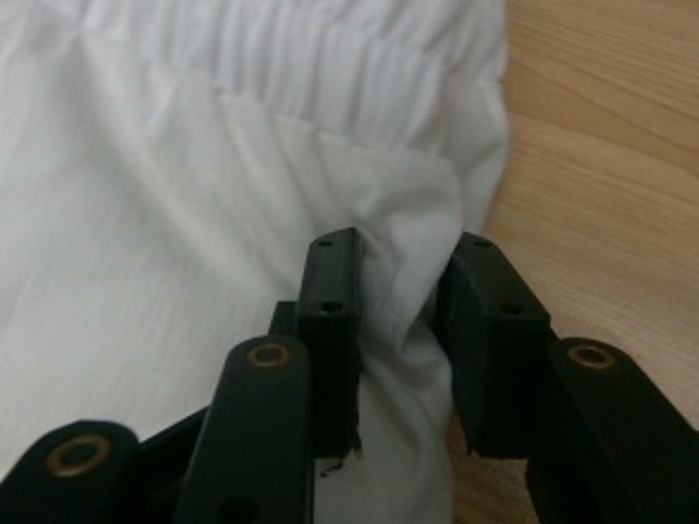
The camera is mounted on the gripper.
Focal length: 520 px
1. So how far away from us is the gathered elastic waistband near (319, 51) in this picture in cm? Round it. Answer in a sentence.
Relative to the camera, the gathered elastic waistband near (319, 51) sits at a depth of 13 cm.
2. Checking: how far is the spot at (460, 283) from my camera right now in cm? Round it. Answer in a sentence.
The spot at (460, 283) appears at a camera distance of 9 cm.
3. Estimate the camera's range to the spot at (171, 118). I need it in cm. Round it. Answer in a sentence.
The distance from the camera to the spot at (171, 118) is 13 cm.
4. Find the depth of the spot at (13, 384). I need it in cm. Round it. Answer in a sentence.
The camera sees the spot at (13, 384) at a depth of 10 cm.
